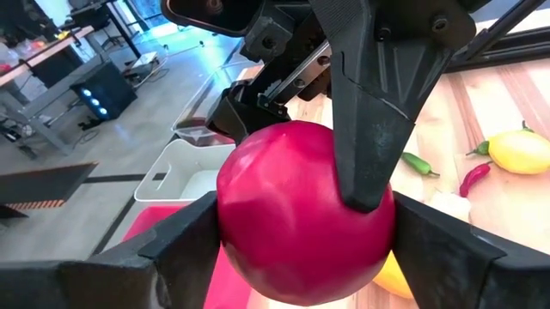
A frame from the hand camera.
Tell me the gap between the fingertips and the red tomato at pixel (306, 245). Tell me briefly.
Estimated at 30 millimeters.
